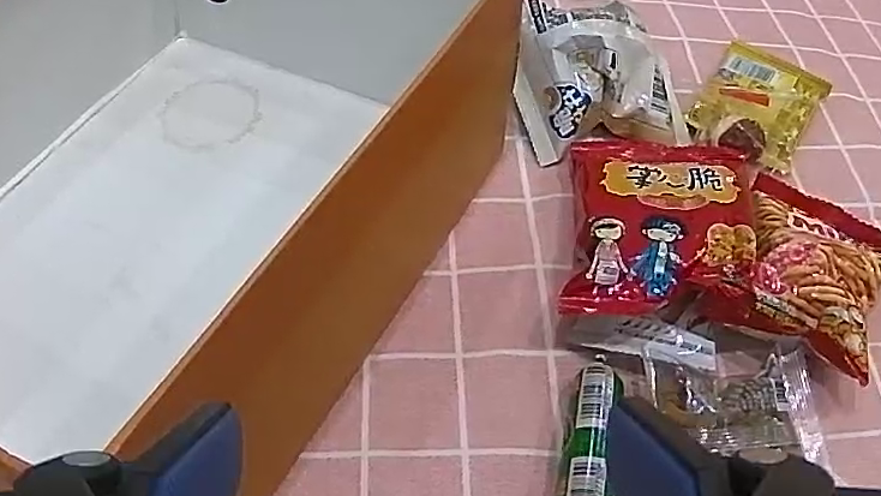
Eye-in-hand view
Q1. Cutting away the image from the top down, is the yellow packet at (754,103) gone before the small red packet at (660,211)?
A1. yes

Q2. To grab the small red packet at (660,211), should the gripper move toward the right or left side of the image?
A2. right

